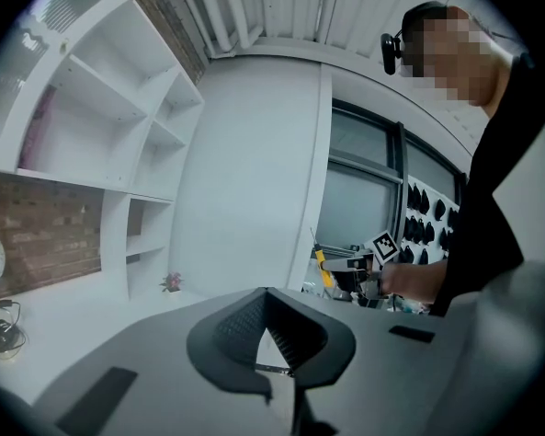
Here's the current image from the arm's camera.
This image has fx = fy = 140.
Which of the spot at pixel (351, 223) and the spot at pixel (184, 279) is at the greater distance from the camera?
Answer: the spot at pixel (351, 223)
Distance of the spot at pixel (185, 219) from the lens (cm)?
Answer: 85.9 cm
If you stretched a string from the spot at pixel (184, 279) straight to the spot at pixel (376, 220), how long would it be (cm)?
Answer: 179.8 cm
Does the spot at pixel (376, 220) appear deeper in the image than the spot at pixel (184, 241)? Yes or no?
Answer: yes
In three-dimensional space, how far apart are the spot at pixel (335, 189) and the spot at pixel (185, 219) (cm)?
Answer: 129.0 cm
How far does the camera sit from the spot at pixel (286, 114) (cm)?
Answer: 87.4 cm
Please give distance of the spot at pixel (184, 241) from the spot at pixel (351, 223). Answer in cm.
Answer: 142.5 cm
